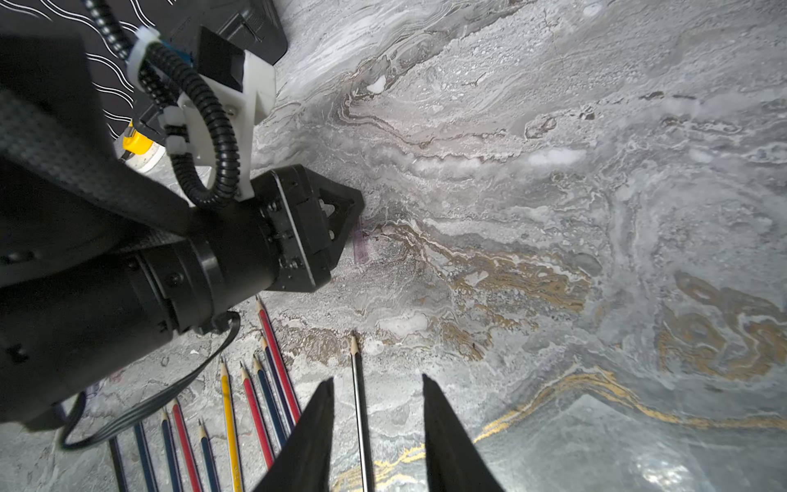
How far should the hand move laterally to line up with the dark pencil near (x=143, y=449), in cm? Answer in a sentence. The lateral offset of the dark pencil near (x=143, y=449) from the gripper fingertips is 25.7 centimeters left.
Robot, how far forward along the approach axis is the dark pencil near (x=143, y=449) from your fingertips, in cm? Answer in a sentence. The gripper's remaining advance to be level with the dark pencil near (x=143, y=449) is 10.6 centimeters.
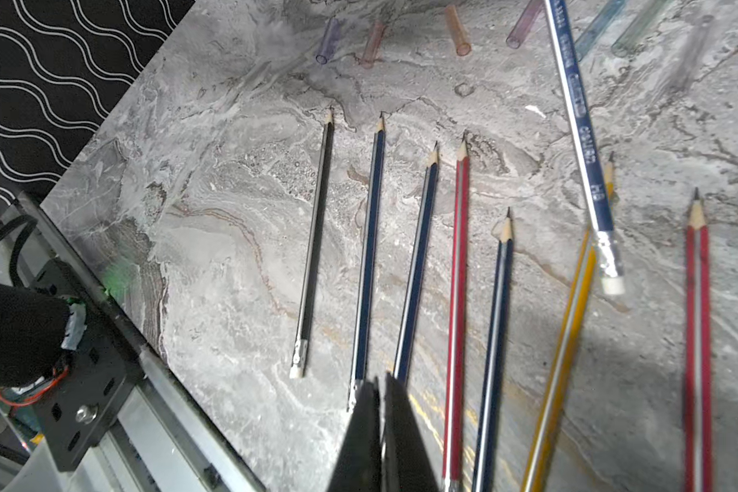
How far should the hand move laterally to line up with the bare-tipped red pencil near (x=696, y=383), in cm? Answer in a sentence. The lateral offset of the bare-tipped red pencil near (x=696, y=383) from the gripper fingertips is 11.9 centimeters right.
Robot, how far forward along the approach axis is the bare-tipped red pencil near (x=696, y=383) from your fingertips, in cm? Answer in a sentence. The gripper's remaining advance to be level with the bare-tipped red pencil near (x=696, y=383) is 3.5 centimeters.
